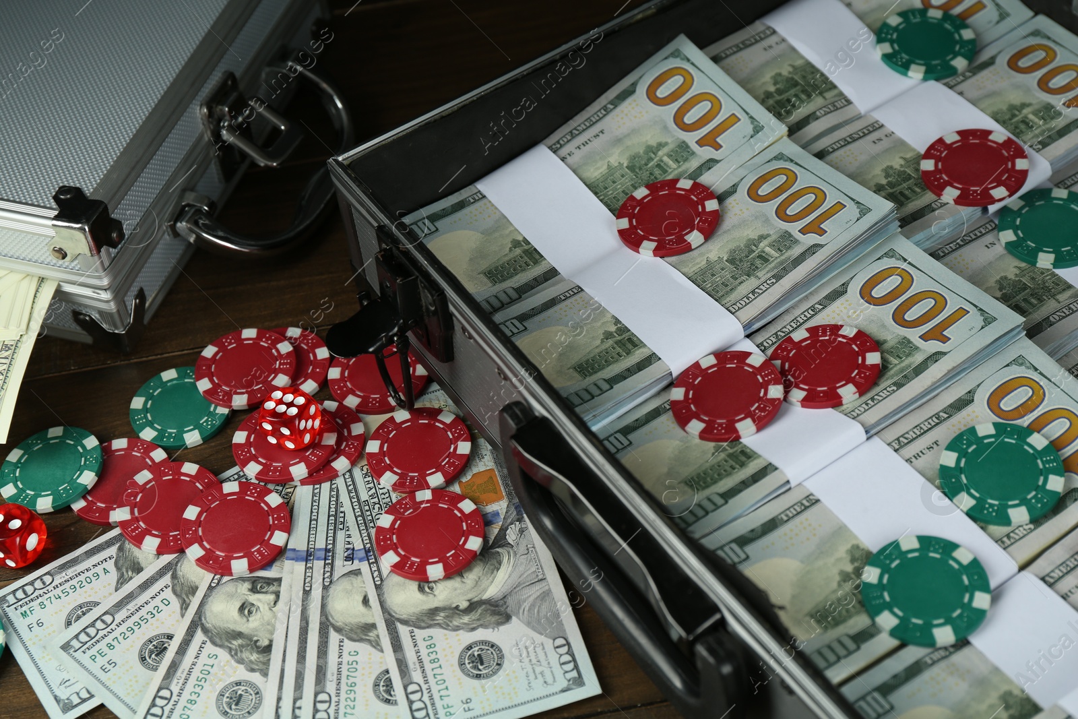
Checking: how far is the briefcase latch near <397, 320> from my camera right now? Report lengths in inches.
23.3 in.
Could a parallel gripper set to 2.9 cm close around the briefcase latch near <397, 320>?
No.
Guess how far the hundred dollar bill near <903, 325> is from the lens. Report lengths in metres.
0.600 m.
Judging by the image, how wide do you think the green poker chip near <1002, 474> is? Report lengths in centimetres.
4.1 cm.
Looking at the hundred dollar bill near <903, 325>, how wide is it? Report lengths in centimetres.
6.3 cm.
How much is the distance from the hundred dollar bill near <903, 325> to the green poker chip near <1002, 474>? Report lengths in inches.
2.6 in.
